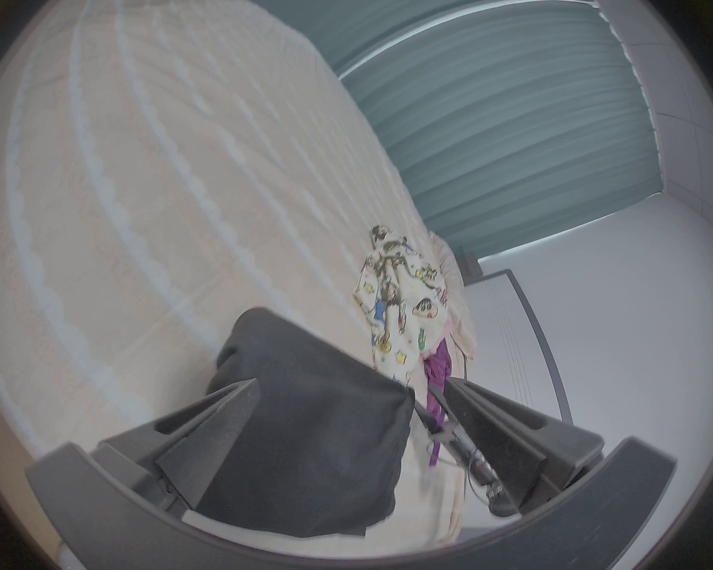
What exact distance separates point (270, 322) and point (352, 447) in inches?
6.43

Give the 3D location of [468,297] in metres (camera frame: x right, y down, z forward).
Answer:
(0.761, 0.088, 1.270)

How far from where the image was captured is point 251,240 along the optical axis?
18.9cm

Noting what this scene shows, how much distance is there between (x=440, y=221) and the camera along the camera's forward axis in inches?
60.00

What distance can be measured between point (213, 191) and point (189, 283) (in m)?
0.098

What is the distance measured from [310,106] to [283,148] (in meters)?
0.270

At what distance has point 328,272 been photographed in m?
0.279

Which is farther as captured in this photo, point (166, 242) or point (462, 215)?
point (462, 215)

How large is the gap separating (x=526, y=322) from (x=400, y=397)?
1036 mm

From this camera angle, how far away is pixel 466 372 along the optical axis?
34.87 inches

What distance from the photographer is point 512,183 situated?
3.795 feet

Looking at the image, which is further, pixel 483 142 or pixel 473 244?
pixel 473 244

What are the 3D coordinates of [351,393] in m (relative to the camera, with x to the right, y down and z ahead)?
(-0.005, 0.124, 0.214)

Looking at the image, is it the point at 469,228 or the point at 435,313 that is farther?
the point at 469,228

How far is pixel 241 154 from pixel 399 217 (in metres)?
0.605

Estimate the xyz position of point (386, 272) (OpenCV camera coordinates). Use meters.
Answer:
(0.057, -0.023, 0.375)

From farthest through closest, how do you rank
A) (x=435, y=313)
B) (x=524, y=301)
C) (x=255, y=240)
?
(x=524, y=301)
(x=435, y=313)
(x=255, y=240)

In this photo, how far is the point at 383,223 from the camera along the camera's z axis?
1.772ft

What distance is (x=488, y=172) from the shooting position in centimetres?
118.2

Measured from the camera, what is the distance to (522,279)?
1.144 metres

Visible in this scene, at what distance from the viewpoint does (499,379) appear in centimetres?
76.6

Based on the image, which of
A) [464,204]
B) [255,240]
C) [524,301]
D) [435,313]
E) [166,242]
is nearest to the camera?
[166,242]

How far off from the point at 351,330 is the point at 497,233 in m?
1.690
